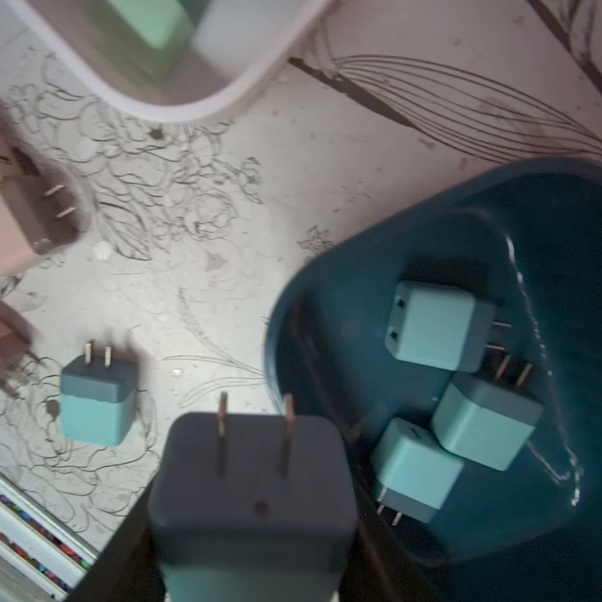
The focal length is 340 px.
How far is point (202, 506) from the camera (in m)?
0.064
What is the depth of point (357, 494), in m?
0.081
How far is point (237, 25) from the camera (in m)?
0.183
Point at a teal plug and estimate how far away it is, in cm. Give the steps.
Pixel: (253, 500)
Endpoints: (148, 500), (355, 500)
Size in pixels = 355 - 148 = 207 px
Actual size ~ 4.1 cm
Depth = focal length * actual size / size in pixels = 340 * 4.1 / 207 = 6.7 cm
